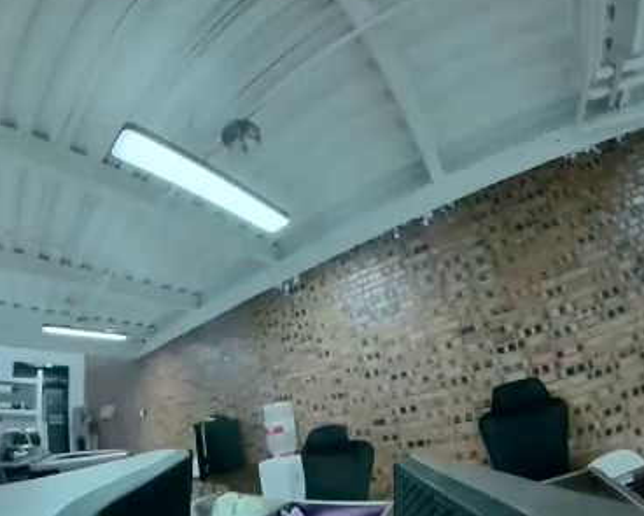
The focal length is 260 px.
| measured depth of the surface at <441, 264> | 95 inches |
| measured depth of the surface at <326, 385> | 98 inches |
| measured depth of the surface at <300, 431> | 94 inches |
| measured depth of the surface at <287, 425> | 87 inches |
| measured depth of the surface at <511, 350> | 72 inches |
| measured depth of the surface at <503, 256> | 86 inches |
